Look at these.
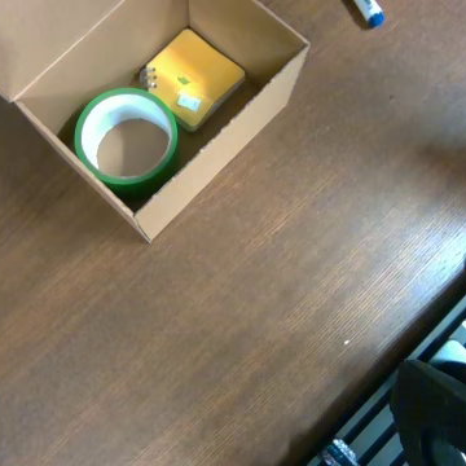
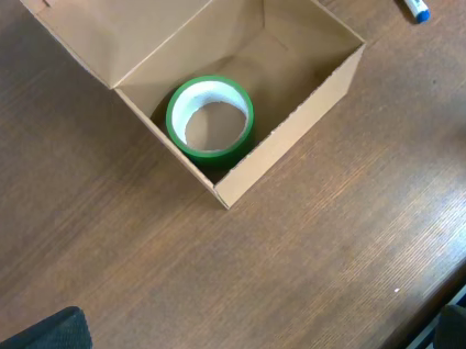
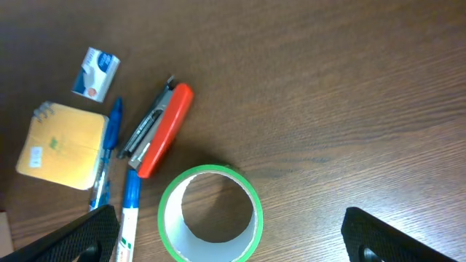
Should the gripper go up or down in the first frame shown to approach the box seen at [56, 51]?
up
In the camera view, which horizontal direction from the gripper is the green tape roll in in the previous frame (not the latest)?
left
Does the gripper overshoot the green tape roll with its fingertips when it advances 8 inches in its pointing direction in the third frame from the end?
No
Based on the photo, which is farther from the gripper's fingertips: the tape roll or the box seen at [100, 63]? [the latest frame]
box
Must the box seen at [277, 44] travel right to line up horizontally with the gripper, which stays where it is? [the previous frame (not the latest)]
No
